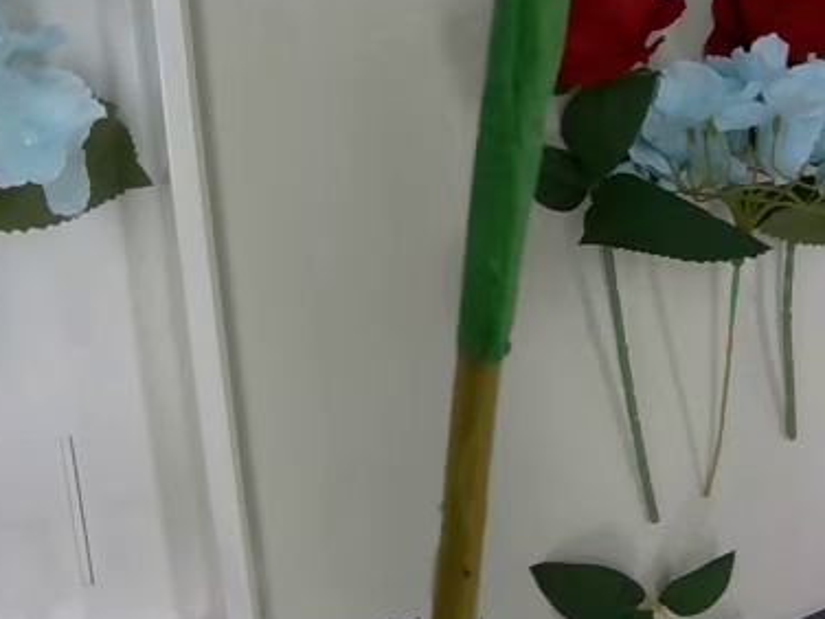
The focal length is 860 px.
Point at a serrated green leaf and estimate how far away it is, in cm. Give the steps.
Pixel: (703, 587)
Opposite edges: (666, 607), (731, 574)
Size in the image = √((731 - 666)² + (607 - 574)²) = 73 px
Physical size ≈ 4.4 cm
Depth = focal length · physical size / size in the image = 860 · 4.4 / 73 = 51.8 cm
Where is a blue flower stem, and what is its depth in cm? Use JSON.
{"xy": [790, 343], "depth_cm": 55.9}
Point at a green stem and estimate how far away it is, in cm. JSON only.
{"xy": [628, 398], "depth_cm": 51.3}
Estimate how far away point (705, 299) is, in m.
0.53
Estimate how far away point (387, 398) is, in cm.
45.7
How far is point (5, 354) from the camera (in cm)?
37.6
